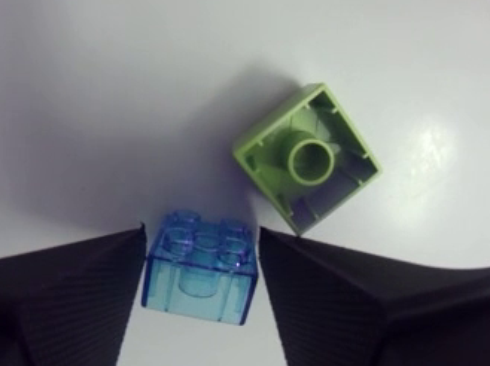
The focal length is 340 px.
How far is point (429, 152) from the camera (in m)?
0.11
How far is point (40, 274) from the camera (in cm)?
6.2
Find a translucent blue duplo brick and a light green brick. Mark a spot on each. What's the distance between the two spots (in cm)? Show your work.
Translucent blue duplo brick: pixel (201, 275), depth ≈ 10.5 cm
Light green brick: pixel (307, 158), depth ≈ 9.6 cm
Gap across the image ≈ 5.0 cm
Depth gap = 10.5 - 9.6 = 0.9 cm
Distance = sqrt(gap across the image^2 + depth gap^2) = sqrt(5.0^2 + 0.9^2) = 5.1 cm
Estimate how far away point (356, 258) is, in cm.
7.8
